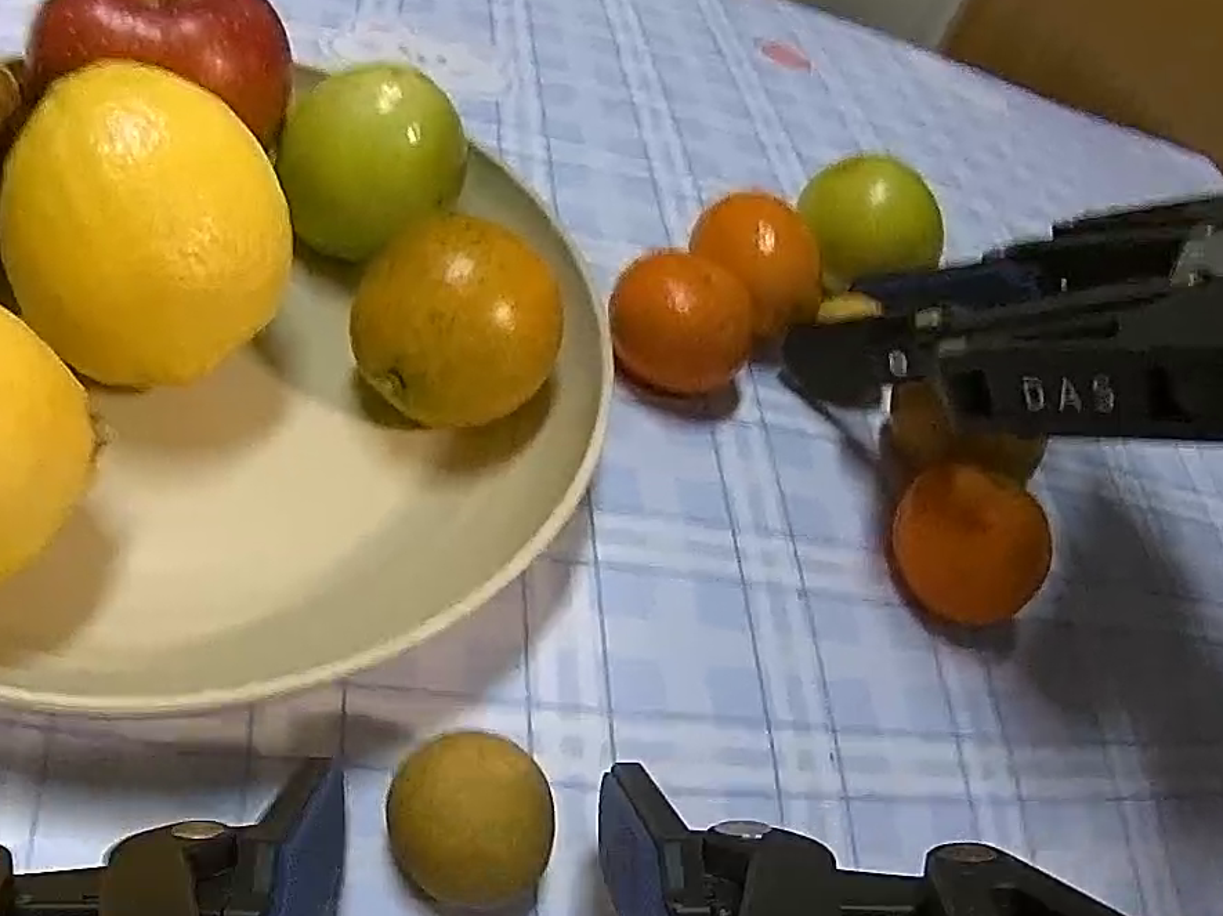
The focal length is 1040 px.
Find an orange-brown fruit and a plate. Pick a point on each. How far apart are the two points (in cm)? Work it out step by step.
Orange-brown fruit: at (456, 319), depth ≈ 19.5 cm
Plate: at (557, 492), depth ≈ 19.2 cm
Offset across the image ≈ 3.8 cm
Depth offset = 19.5 - 19.2 = 0.3 cm
Total distance = sqrt(offset across the image^2 + depth offset^2) = sqrt(3.8^2 + 0.3^2) = 3.8 cm
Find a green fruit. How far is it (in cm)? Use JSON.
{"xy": [373, 160], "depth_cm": 21.8}
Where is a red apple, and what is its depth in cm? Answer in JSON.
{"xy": [163, 29], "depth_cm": 19.9}
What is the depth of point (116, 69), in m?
0.176
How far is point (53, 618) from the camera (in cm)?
17.3
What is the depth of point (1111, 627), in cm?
25.1
